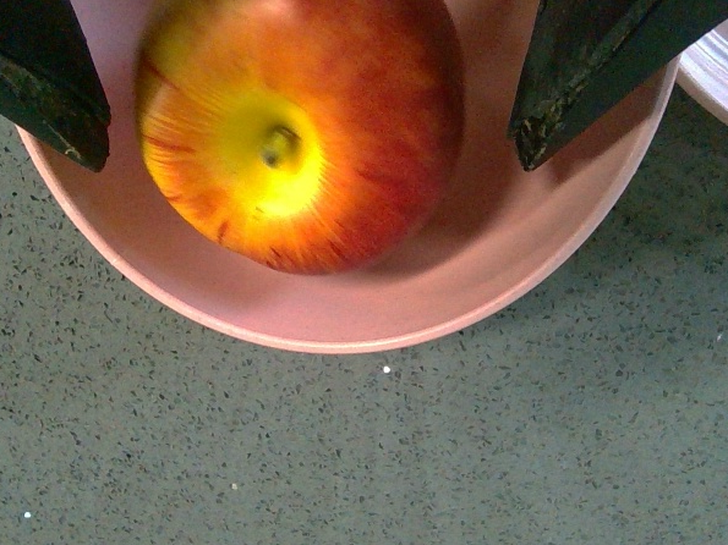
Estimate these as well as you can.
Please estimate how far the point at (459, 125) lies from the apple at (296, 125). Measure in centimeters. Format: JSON {"estimate_cm": 3.2}
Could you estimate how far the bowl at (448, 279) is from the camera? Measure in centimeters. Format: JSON {"estimate_cm": 11.8}
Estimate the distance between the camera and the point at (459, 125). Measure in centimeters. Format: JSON {"estimate_cm": 9.7}
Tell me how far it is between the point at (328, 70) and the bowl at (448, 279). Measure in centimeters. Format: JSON {"estimate_cm": 5.8}
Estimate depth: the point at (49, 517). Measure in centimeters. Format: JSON {"estimate_cm": 22.8}
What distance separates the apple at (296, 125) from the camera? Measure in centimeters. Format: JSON {"estimate_cm": 8.7}
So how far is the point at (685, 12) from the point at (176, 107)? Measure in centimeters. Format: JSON {"estimate_cm": 8.0}
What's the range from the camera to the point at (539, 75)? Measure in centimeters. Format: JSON {"estimate_cm": 8.5}
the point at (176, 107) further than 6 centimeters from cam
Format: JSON {"estimate": true}
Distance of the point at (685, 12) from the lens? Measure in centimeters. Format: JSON {"estimate_cm": 6.1}
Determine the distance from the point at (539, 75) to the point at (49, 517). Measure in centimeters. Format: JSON {"estimate_cm": 27.3}
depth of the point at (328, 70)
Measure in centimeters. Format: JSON {"estimate_cm": 8.2}
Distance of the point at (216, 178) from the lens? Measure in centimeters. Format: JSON {"estimate_cm": 9.2}
